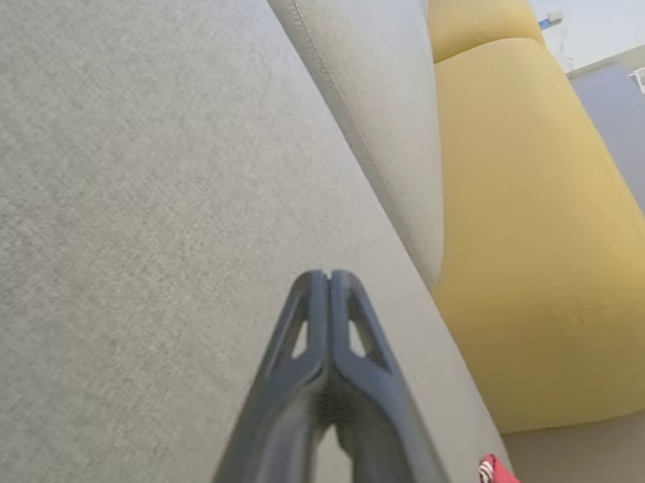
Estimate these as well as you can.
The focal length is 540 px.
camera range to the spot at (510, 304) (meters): 0.841
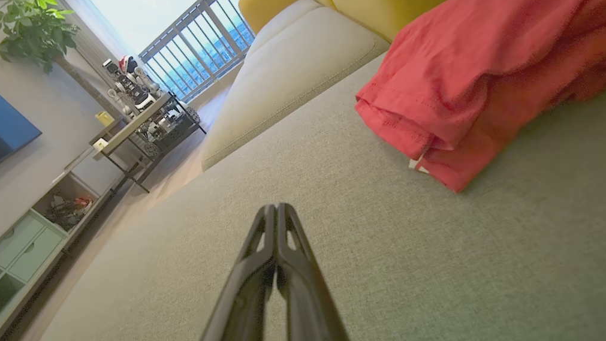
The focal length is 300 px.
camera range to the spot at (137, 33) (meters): 3.671
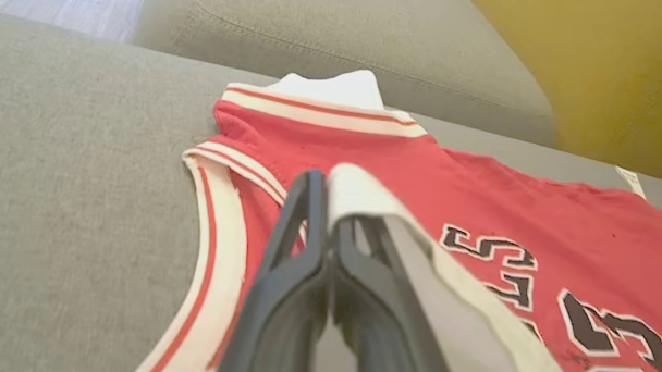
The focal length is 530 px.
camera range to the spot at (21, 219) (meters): 0.229
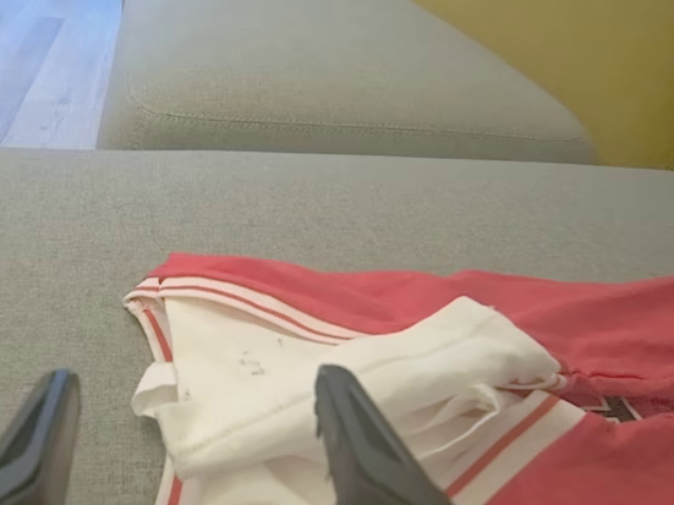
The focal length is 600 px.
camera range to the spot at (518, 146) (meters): 0.725
